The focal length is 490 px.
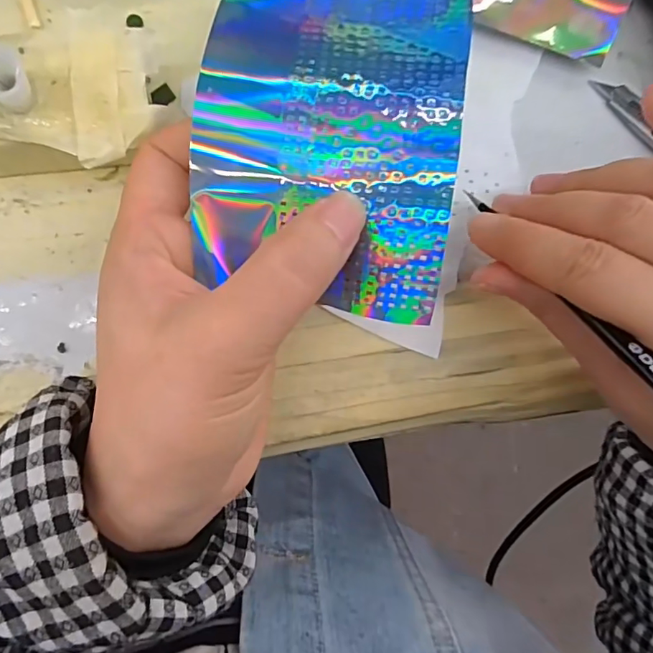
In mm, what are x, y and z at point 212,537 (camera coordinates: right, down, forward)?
(-45, 83, 185)

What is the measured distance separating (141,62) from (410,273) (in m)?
0.112

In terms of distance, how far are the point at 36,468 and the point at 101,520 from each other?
0.99 inches

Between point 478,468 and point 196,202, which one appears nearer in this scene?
point 196,202

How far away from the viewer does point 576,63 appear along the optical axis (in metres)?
0.228

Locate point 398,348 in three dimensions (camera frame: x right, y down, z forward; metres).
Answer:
(0.030, 0.010, 0.212)

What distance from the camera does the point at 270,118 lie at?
144mm

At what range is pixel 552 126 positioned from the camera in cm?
22.8

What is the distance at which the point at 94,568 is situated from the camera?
123 millimetres

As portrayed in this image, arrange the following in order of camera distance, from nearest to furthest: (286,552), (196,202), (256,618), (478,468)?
1. (196,202)
2. (256,618)
3. (286,552)
4. (478,468)

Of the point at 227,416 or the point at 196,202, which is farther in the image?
the point at 196,202

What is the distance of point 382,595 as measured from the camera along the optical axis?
0.726ft

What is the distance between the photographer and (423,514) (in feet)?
3.425

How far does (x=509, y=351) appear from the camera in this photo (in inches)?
8.57

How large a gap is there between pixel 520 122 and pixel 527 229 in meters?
0.073

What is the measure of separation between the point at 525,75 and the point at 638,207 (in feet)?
0.310

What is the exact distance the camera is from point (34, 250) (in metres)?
0.180

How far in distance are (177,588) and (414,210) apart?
0.140m

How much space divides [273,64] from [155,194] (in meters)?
0.052

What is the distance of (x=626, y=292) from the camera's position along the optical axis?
15.6 centimetres

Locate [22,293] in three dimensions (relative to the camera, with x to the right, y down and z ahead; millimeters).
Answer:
(-118, -13, 180)

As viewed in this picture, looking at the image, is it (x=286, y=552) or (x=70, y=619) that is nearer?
(x=70, y=619)

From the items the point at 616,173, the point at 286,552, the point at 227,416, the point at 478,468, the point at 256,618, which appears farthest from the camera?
the point at 478,468
